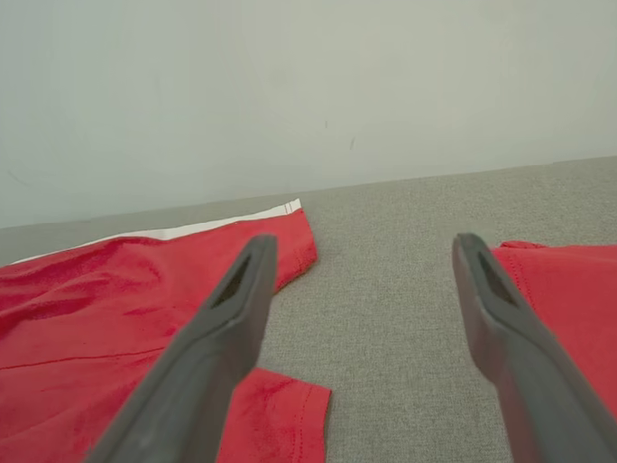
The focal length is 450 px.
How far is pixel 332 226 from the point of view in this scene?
16.59 inches

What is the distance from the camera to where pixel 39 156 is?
2.456 ft

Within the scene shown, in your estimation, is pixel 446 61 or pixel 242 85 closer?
pixel 446 61

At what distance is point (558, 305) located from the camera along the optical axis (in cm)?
23.2

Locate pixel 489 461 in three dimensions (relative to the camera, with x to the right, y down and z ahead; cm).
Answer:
(9.1, 11.7, 21.9)

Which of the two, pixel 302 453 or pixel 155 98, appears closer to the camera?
pixel 302 453

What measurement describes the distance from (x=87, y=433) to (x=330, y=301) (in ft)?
0.538

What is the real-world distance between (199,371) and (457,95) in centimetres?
57.8

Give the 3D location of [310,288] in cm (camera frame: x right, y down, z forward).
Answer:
(0.3, 4.4, 34.9)

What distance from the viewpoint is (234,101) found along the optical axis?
63.6 cm

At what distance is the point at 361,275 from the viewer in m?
0.347

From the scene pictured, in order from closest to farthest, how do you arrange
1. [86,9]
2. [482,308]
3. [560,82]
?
1. [482,308]
2. [560,82]
3. [86,9]

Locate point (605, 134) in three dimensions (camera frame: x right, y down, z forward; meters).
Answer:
(0.413, -0.134, 0.554)

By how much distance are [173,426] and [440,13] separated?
57.4 centimetres

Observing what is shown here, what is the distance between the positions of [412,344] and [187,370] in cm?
22.9

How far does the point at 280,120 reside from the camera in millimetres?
638

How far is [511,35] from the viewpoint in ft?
1.693

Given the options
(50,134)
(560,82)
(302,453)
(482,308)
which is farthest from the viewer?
(50,134)

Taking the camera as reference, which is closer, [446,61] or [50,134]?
[446,61]

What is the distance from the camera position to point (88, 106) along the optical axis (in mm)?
684

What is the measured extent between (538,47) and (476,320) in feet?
1.847

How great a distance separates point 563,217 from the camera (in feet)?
1.169

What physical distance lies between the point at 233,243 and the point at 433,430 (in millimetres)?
250
